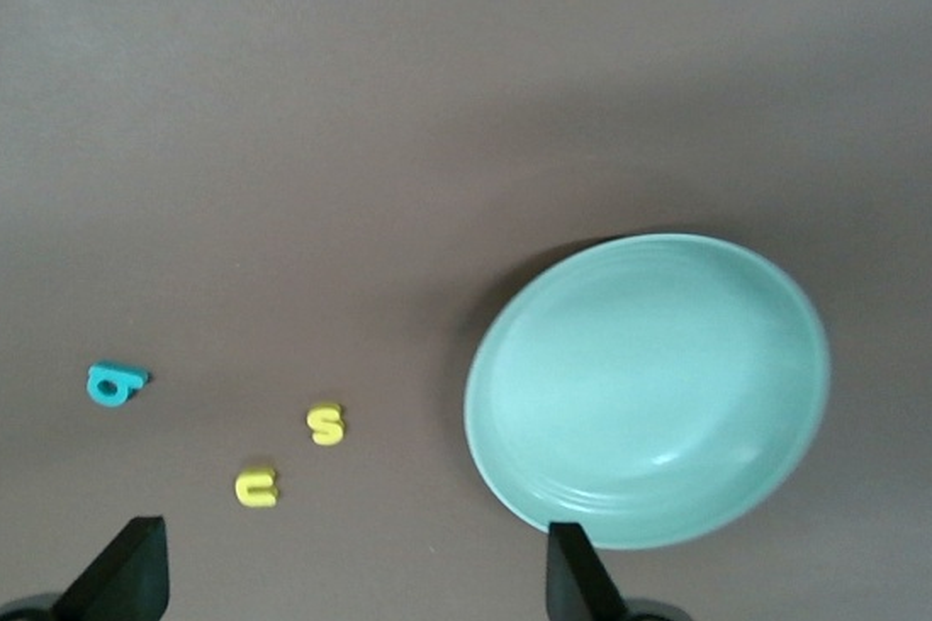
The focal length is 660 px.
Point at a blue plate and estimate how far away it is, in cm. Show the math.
Position in the image: (649, 384)
Endpoints: (466, 417), (829, 365)
Span in the image = √((829 − 466)² + (417 − 365)²) = 367 px
Actual span ≈ 19.9 cm
Distance from the camera = focal length × actual span / span in the image = 660 × 19.9 / 367 = 35.8 cm
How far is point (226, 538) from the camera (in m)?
0.430
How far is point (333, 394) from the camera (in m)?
0.390
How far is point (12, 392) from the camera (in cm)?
39.2
